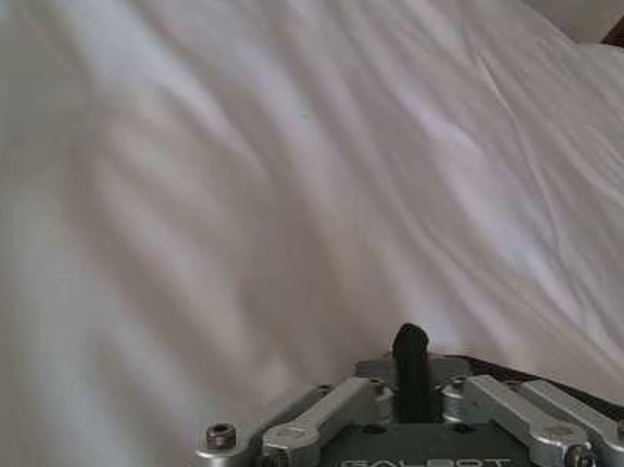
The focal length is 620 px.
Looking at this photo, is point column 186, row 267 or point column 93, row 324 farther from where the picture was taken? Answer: Point column 186, row 267
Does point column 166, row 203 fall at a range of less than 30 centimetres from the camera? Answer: Yes
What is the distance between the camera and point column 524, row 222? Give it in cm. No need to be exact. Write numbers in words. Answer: Thirty-seven centimetres
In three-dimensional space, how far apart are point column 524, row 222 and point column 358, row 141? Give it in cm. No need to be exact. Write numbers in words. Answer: Twelve centimetres
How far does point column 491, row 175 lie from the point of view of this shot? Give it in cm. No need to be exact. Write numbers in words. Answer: Thirty-nine centimetres
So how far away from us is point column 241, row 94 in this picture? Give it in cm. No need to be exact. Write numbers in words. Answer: Twenty-nine centimetres
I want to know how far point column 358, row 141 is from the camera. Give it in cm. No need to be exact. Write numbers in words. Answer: Thirty-three centimetres
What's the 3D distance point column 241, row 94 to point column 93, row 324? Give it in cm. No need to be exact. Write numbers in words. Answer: Sixteen centimetres
